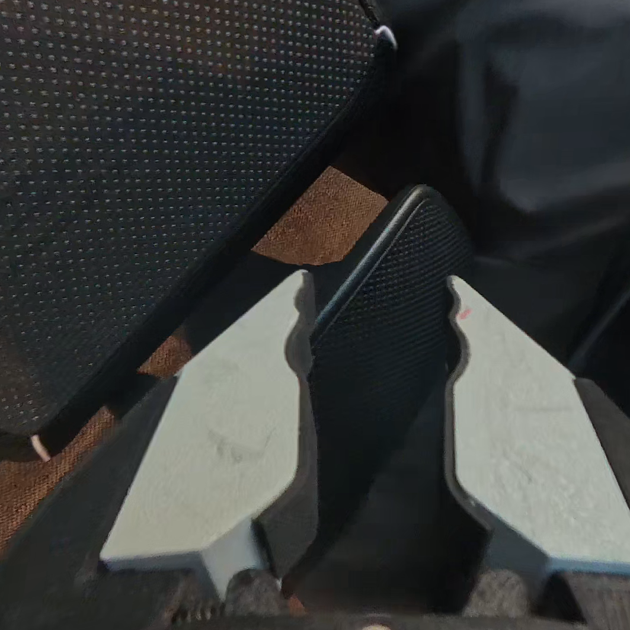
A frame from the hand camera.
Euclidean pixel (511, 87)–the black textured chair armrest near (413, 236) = 11.4 centimetres
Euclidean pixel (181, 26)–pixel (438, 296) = 16.6 centimetres
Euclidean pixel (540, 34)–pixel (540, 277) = 13.5 centimetres
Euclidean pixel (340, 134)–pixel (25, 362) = 19.3 centimetres
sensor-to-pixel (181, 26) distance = 21.8 centimetres
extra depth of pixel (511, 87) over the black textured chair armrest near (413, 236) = 3.6 centimetres
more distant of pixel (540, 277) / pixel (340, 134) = pixel (340, 134)
